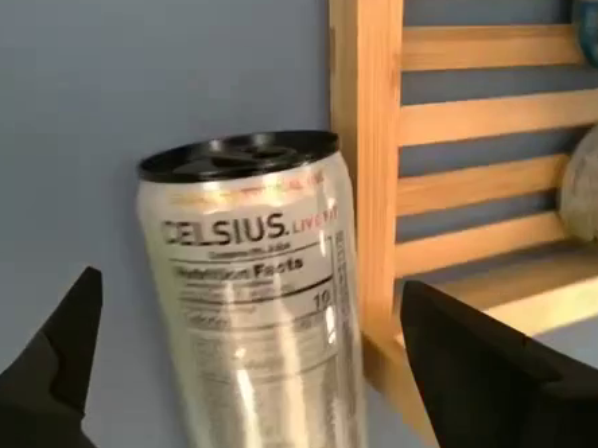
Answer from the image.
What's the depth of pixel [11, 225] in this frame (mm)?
122 millimeters.
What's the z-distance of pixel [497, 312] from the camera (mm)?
176 millimeters.
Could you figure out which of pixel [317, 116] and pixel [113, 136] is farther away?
Pixel [317, 116].
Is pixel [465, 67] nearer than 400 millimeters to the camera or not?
Yes.
